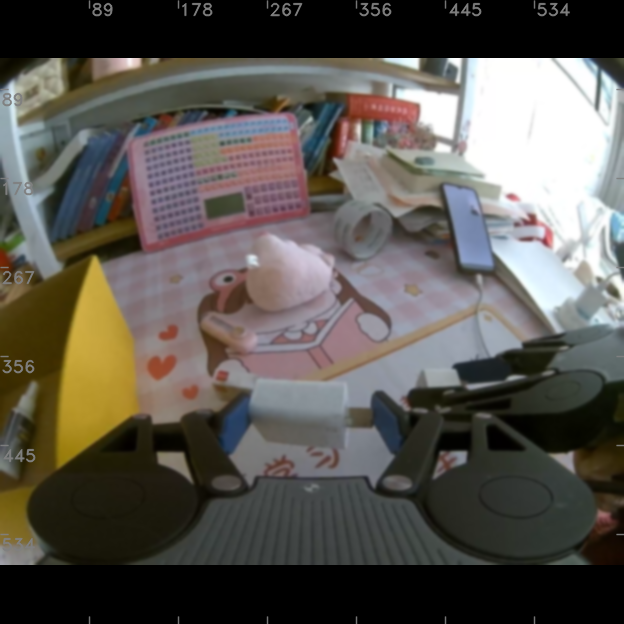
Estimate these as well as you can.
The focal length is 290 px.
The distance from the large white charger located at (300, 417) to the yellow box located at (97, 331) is seven inches.
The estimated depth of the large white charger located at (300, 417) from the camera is five inches.
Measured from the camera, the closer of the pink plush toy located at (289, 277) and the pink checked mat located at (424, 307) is the pink plush toy.
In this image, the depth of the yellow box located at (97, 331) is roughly seven inches.
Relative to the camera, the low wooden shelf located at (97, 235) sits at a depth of seventeen inches.
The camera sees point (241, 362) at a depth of eleven inches.
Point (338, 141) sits twenty-one inches from the camera.
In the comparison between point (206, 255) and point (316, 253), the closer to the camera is point (316, 253).
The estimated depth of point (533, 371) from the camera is six inches.
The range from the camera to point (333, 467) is eight inches.
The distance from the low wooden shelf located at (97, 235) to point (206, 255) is ten inches.
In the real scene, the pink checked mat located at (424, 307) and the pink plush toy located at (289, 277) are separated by seven inches, point to point.
